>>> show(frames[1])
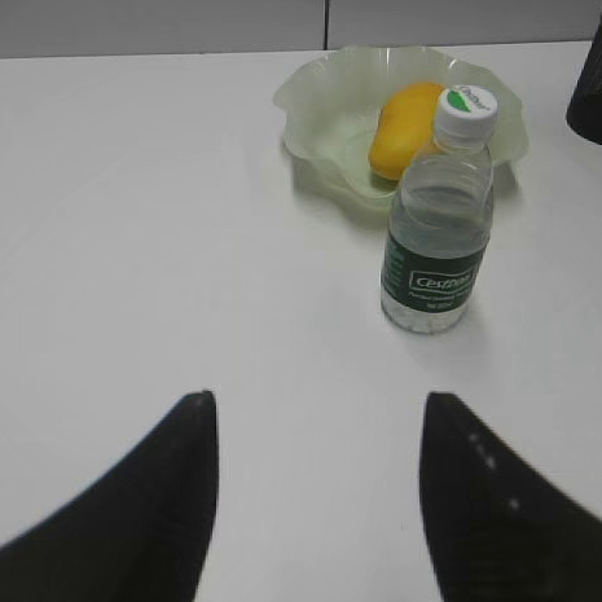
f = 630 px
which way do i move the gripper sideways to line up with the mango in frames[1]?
right
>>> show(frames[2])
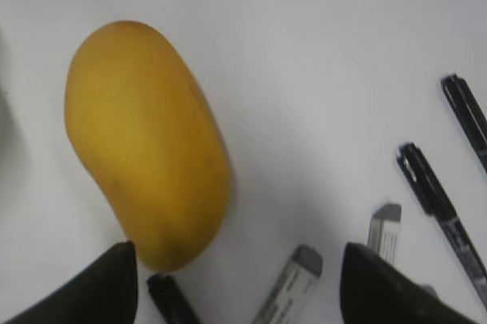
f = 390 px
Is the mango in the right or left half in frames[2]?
left
